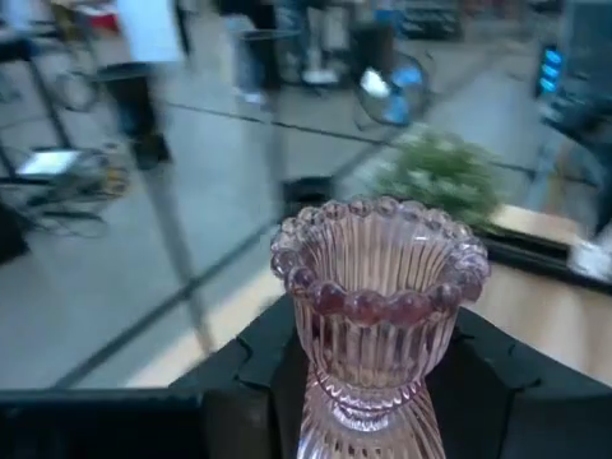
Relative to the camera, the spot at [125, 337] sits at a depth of 1.76 metres.
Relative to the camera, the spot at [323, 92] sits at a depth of 4.41 metres.
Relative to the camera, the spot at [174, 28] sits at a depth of 5.08 metres.
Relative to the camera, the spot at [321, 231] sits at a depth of 0.09 metres.
